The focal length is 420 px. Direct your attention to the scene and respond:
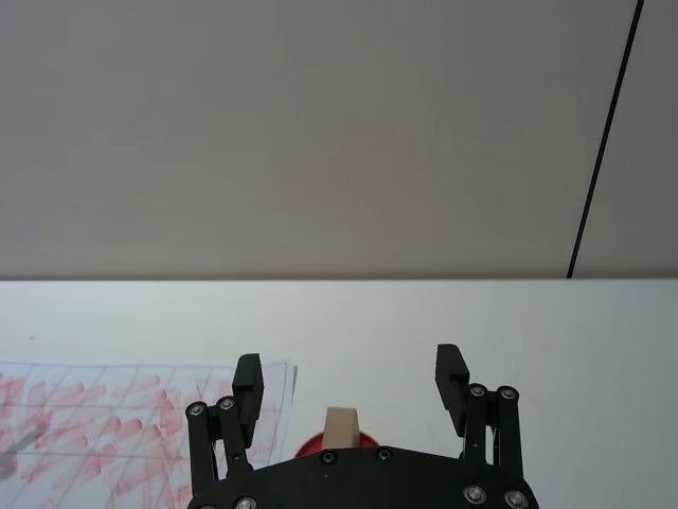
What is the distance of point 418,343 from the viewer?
13.40 inches

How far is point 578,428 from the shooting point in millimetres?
279

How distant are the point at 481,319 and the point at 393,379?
0.305 ft

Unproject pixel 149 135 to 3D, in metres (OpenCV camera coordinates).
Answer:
(-0.162, -0.103, 0.356)

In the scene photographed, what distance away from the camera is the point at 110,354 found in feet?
1.18

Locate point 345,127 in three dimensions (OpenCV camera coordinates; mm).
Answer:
(6, -100, 327)

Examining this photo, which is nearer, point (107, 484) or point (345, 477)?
point (345, 477)

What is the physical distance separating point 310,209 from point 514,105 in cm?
18.3

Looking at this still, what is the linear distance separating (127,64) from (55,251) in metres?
0.25

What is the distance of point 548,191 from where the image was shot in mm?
334

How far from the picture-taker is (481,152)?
323 mm

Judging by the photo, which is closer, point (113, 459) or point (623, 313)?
point (113, 459)

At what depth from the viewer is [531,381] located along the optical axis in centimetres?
30.7

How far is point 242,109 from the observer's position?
331 mm

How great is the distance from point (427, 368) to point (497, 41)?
0.24 metres

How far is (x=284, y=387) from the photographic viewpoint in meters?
0.32

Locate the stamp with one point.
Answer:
(339, 429)
